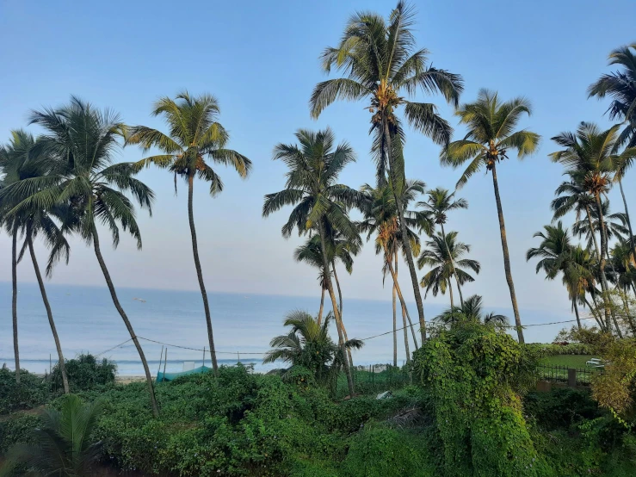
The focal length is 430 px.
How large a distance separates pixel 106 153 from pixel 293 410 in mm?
10497

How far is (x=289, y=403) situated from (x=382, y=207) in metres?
15.1

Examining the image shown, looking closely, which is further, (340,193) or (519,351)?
(340,193)

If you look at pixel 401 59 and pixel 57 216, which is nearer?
pixel 401 59

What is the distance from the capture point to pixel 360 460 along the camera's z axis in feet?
33.0

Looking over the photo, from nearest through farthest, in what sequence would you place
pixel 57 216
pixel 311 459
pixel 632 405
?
pixel 632 405 < pixel 311 459 < pixel 57 216

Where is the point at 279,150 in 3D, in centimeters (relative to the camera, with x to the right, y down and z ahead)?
(-170, -388, 1891)

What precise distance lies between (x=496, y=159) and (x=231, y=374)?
469 inches

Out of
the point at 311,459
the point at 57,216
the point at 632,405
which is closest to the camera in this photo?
the point at 632,405

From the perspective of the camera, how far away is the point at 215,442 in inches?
424

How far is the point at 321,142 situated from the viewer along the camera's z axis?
18672 mm

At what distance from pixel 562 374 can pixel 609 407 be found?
5494 mm

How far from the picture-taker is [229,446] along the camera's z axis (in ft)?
34.8

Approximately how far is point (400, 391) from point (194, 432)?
24.7 ft

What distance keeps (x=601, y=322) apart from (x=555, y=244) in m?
17.4

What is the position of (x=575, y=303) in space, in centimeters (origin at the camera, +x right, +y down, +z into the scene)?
(1601, 404, 2677)

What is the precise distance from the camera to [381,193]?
2483 cm

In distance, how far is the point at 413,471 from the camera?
990 cm

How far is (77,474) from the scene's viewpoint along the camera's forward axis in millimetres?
10602

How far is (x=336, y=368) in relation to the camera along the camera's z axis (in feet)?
52.9

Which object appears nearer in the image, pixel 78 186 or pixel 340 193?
pixel 78 186

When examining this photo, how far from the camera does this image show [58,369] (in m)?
20.3

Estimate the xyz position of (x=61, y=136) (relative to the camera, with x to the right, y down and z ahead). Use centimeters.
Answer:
(-847, -337, 1421)
